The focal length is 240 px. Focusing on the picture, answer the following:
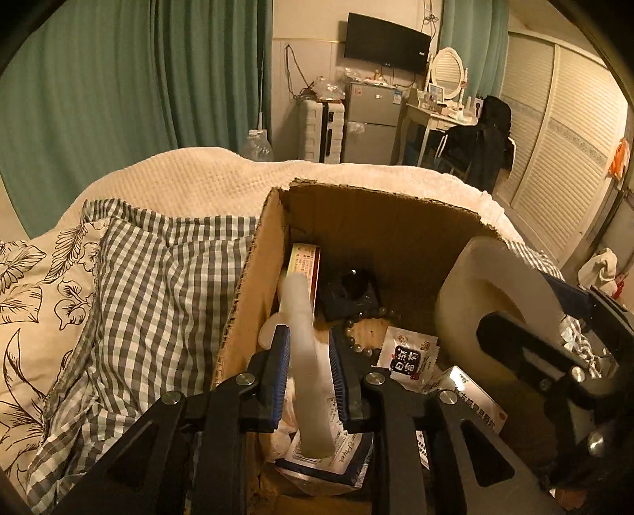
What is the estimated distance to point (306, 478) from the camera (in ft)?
0.47

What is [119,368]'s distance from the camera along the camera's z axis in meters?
0.17

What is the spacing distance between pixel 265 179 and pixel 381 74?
6.072ft

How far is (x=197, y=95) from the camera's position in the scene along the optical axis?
4.705ft

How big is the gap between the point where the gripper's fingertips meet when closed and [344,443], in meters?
0.11

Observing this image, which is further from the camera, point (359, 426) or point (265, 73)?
point (265, 73)

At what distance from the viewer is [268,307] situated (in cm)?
19.8

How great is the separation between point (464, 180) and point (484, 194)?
3.305 feet

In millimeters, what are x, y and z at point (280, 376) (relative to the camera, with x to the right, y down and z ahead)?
(-10, 37, 81)

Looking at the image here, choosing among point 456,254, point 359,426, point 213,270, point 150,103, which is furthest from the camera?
point 150,103

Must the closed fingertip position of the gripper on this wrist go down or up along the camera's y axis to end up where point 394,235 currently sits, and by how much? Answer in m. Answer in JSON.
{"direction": "up", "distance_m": 0.073}

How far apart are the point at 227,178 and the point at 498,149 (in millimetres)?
1540

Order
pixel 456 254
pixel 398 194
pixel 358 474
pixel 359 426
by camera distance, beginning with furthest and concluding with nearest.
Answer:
pixel 456 254
pixel 398 194
pixel 358 474
pixel 359 426

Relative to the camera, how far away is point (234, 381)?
7.6 centimetres

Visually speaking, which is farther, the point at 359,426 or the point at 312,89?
the point at 312,89

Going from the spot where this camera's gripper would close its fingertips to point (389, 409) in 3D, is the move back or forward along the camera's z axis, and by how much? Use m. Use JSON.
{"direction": "back", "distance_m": 0.070}

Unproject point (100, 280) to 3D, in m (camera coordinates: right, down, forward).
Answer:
(-0.269, 0.011, 0.234)

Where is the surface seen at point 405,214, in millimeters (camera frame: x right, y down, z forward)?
(97, -56, 225)

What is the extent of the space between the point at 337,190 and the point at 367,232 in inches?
2.23

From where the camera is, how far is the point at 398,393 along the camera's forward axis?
6.8 cm

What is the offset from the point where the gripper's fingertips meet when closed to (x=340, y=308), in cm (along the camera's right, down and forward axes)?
(3.7, 0.6, 14.2)

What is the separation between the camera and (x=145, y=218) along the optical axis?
1.091ft

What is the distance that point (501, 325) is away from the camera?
70 mm

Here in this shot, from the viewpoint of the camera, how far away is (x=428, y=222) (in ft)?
0.74

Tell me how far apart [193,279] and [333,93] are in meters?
1.65

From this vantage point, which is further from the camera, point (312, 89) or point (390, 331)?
point (312, 89)

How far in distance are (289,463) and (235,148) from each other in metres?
2.19
